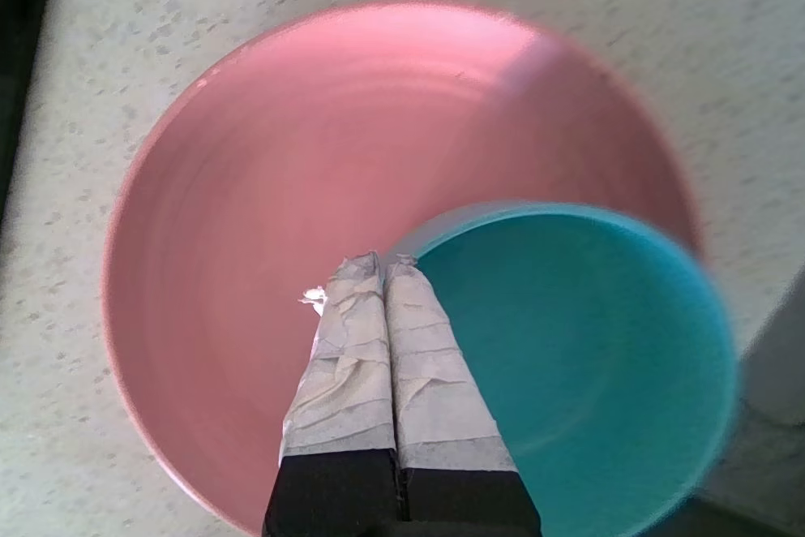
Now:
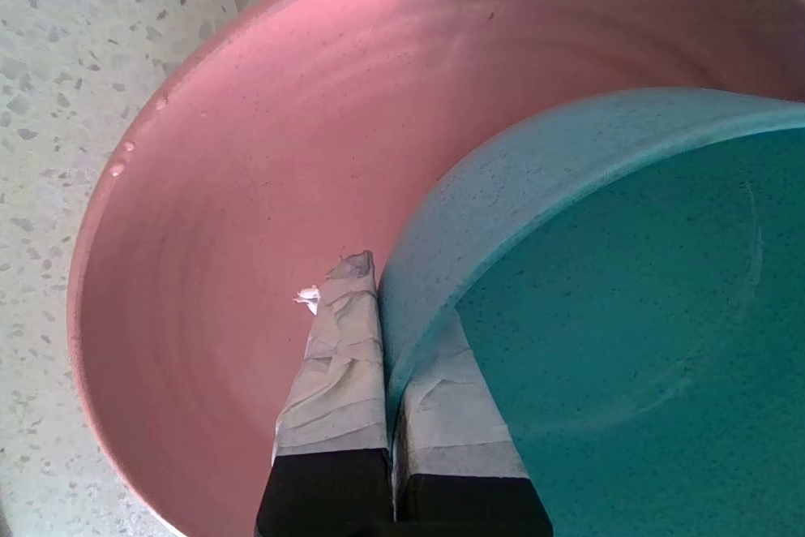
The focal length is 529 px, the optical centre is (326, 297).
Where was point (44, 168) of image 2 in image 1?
[162, 76]
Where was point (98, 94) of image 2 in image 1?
[219, 38]
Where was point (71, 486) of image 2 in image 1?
[62, 354]
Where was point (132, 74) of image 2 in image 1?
[248, 32]
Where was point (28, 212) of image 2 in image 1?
[137, 105]
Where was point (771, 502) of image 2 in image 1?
[634, 483]
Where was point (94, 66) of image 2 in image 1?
[225, 20]
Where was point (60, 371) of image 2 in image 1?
[102, 240]
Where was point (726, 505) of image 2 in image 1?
[601, 484]
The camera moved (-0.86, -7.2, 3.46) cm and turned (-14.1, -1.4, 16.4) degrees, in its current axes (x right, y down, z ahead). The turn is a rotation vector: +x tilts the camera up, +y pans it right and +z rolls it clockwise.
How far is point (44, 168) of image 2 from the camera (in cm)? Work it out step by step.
Same point in image 1: (162, 76)
Lens distortion: small
Without the rotation = (162, 76) rotated by (14.1, 1.4, -16.4) degrees = (72, -28)
Shift in y = -28 − 168 = -196 px
Pixels from centre = -28 − 297 = -325 px
Depth = (focal length × move down − pixels from centre × move ahead) / shift = (529 × (-7.2) − (-325) × 3.46) / (-196) = (-3808.8 − (-1124.5)) / (-196) = -2684.3 / (-196) = 13.7 cm
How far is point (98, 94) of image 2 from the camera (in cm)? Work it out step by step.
Same point in image 1: (219, 38)
Lens distortion: small
Without the rotation = (219, 38) rotated by (14.1, 1.4, -16.4) degrees = (116, -96)
Shift in y = -96 − 94 = -190 px
Pixels from centre = -96 − 297 = -393 px
Depth = (focal length × move down − pixels from centre × move ahead) / shift = (529 × (-7.2) − (-393) × 3.46) / (-190) = (-3808.8 − (-1359.78)) / (-190) = -2449.02 / (-190) = 12.9 cm
